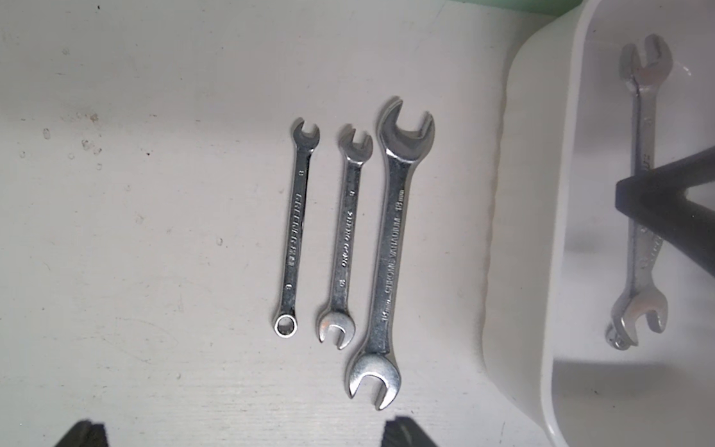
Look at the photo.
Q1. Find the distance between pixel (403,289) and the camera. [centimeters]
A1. 28.5

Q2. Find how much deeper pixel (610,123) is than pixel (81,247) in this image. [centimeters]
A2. 10.9

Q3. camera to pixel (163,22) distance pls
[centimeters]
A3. 22.3

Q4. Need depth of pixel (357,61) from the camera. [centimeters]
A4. 26.5

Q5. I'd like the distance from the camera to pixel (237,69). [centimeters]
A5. 24.0

